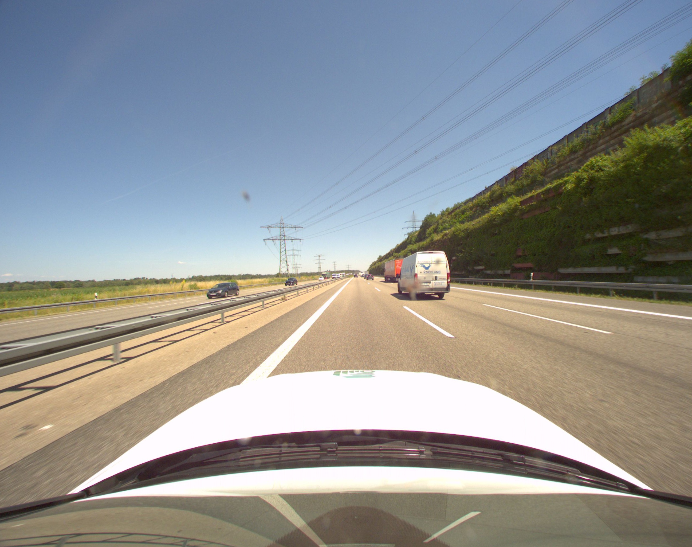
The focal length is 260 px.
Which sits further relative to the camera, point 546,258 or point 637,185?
point 546,258

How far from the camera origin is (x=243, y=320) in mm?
9330

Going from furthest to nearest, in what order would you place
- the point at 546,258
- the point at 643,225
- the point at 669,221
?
the point at 546,258, the point at 643,225, the point at 669,221

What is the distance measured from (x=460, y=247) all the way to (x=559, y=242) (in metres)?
20.0

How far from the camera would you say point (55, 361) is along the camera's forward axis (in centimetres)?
361

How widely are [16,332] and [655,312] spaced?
2421 cm

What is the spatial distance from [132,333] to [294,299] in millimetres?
12692

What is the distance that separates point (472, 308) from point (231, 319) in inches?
379

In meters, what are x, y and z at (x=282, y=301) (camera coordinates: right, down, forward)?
(-4.38, 1.84, 16.46)

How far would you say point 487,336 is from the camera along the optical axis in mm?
6051

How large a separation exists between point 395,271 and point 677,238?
3151cm

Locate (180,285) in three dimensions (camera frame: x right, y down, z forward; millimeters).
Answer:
(-24999, 1937, 37951)

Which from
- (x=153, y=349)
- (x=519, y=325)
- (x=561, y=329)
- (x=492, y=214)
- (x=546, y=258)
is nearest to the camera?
(x=153, y=349)

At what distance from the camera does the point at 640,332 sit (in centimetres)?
613

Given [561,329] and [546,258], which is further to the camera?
[546,258]

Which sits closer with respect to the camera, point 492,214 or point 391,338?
point 391,338

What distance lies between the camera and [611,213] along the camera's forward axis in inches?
672

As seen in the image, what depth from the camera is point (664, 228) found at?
1403cm

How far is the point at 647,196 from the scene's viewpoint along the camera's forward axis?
47.8 ft

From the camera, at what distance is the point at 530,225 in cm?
2501

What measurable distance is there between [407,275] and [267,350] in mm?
12427

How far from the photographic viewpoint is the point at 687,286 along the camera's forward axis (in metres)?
10.4

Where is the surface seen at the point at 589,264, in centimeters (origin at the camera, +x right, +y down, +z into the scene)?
(1673, -53, 1813)
